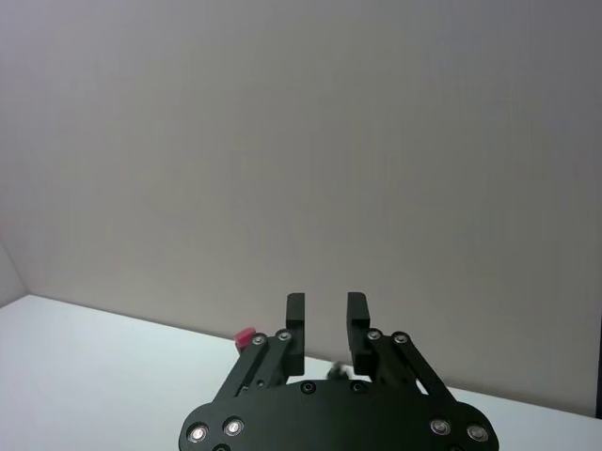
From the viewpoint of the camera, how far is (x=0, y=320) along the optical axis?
0.672 m

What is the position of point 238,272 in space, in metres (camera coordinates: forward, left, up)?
(0.430, 0.075, -0.055)

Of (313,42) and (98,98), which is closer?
(313,42)

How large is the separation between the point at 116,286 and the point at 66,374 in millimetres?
144

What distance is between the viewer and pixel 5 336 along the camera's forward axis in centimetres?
61.3

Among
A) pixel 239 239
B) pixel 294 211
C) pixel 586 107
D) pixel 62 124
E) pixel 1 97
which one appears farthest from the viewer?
pixel 1 97

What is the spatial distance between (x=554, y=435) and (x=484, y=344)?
77 mm

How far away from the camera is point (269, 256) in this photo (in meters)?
0.395

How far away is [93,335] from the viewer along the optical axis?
0.562 m

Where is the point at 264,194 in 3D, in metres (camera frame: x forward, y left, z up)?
(0.363, 0.037, 0.030)

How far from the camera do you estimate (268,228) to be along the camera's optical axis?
37.9 cm

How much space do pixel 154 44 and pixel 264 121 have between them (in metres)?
0.139

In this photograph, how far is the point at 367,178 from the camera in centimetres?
30.4

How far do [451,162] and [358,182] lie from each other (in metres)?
0.075

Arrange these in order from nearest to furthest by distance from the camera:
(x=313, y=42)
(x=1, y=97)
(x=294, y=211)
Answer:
1. (x=313, y=42)
2. (x=294, y=211)
3. (x=1, y=97)

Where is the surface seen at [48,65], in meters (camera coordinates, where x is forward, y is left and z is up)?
(0.445, 0.309, 0.195)

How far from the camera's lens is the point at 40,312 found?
678mm

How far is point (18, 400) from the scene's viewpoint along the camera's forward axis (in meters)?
0.453

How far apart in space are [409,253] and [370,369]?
7.15 inches

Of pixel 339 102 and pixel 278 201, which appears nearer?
pixel 339 102

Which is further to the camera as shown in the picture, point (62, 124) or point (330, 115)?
point (62, 124)

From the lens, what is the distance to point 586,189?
0.766ft

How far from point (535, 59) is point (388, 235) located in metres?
0.159
